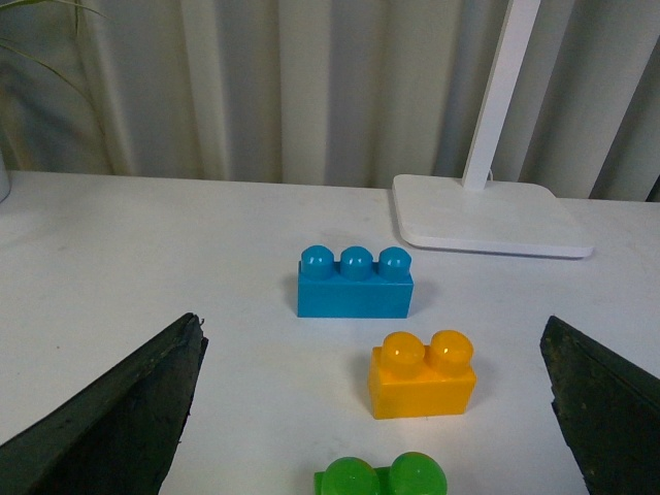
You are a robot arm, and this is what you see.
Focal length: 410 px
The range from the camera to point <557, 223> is 48.8 cm.
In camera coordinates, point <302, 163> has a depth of 62.2 cm.
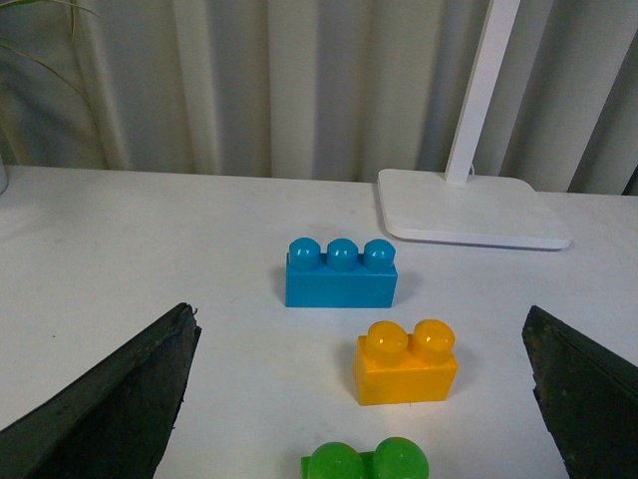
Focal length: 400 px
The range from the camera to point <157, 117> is 61.1 cm.
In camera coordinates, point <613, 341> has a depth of 34.2 cm.
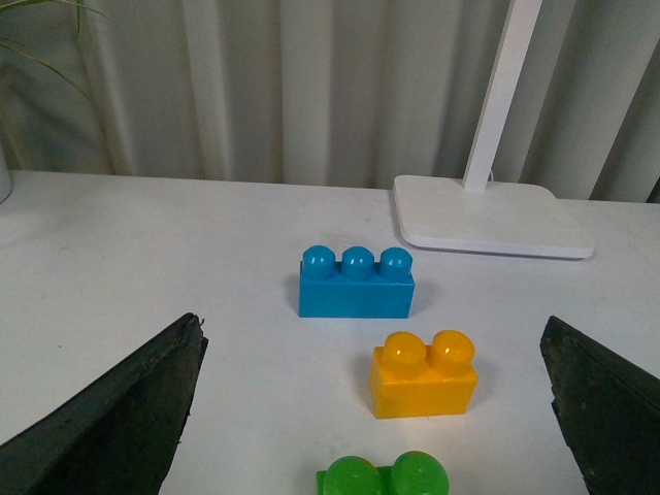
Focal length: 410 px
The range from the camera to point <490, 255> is 45.7 cm.
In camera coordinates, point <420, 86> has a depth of 56.3 cm.
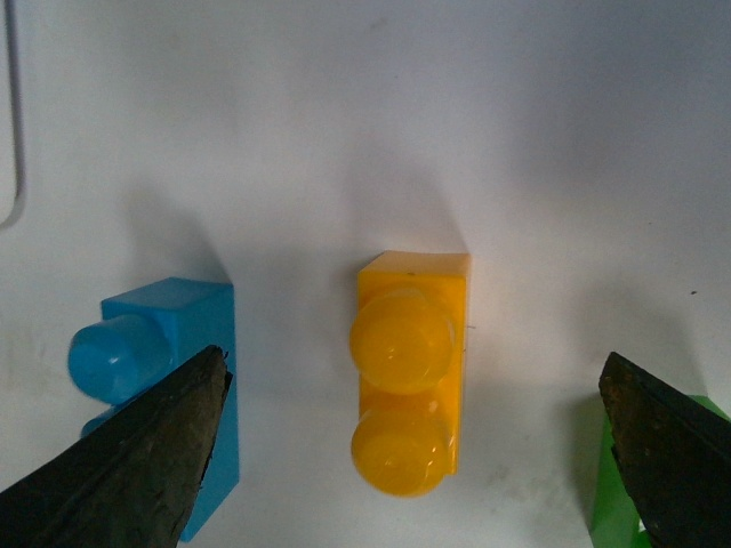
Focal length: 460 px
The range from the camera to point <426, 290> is 12.6 cm.
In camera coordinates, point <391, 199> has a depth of 16.1 cm.
